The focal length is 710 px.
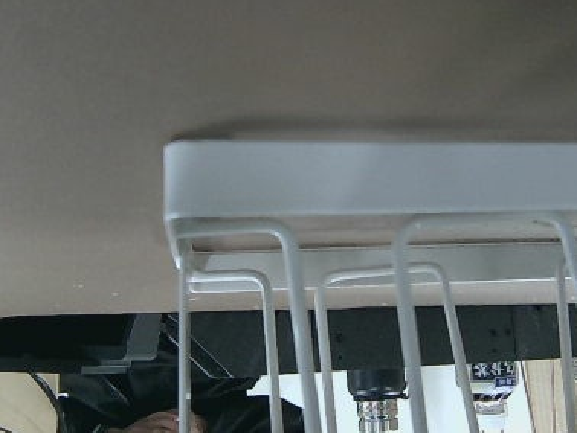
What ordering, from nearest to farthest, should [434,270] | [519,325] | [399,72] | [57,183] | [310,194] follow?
[399,72]
[310,194]
[57,183]
[434,270]
[519,325]

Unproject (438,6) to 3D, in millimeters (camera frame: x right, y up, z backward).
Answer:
(19, 26, -87)

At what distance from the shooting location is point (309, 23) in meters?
0.091

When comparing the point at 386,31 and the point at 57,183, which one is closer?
the point at 386,31

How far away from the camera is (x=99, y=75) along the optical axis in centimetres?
10.6

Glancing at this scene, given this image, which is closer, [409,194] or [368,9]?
[368,9]

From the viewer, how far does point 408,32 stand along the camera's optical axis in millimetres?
94

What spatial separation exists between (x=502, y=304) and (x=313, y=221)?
41.9cm

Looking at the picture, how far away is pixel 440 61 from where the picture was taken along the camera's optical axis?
0.337ft

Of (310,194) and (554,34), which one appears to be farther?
(310,194)

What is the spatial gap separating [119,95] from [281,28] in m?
0.034

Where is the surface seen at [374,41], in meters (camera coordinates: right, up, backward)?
(0.012, 0.024, -0.096)

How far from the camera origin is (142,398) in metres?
1.386

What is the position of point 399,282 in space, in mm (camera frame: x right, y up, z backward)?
(26, -15, -163)

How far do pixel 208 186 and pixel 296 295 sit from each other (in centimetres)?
3.7

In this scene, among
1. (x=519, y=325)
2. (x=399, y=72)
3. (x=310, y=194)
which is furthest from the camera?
(x=519, y=325)

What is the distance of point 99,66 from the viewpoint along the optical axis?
103 mm

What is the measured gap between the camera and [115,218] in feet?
0.657

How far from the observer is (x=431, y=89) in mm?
113

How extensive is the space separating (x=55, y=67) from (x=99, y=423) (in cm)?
140.6

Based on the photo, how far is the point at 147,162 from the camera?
0.149 m

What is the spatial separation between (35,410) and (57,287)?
0.748m
